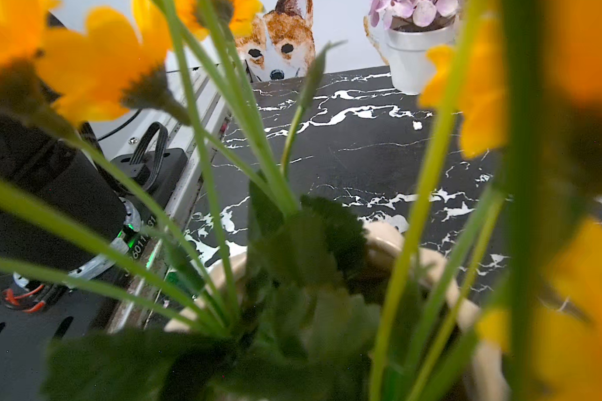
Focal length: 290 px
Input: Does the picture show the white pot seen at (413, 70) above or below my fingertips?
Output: Above.
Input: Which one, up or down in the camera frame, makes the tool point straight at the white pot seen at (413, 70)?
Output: Up.
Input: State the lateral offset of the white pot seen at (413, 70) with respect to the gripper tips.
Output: Right by 2.9 in.
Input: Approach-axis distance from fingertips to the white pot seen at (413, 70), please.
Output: Roughly 9.5 in.
